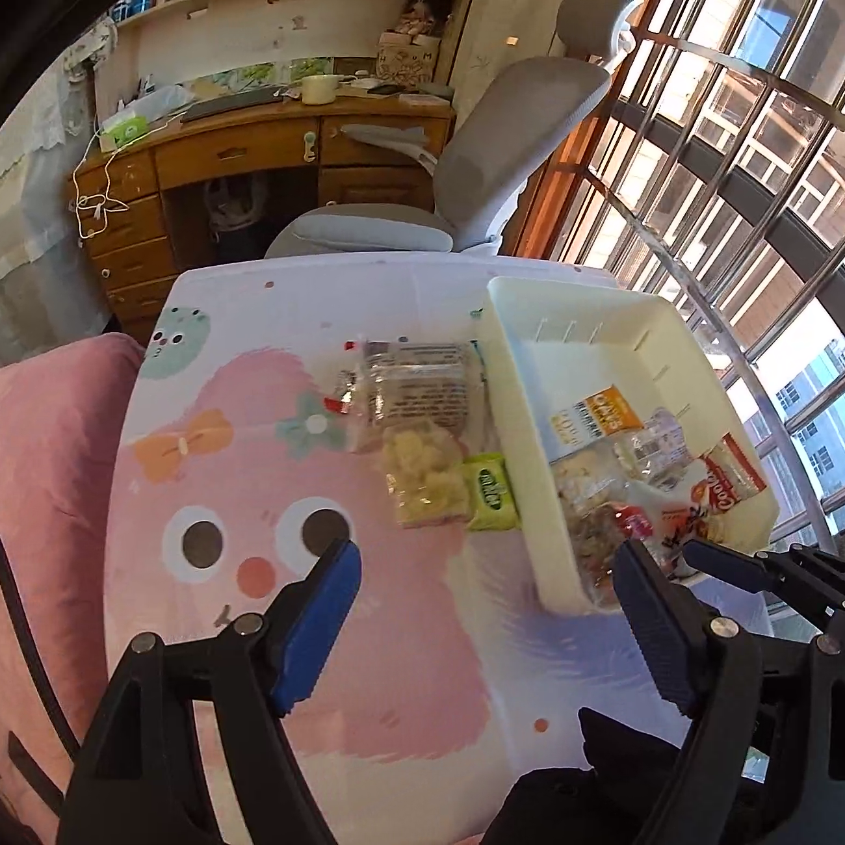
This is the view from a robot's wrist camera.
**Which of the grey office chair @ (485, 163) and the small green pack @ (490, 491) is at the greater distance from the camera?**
grey office chair

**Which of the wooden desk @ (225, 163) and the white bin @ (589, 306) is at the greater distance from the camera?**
wooden desk

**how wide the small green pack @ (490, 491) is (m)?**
0.04

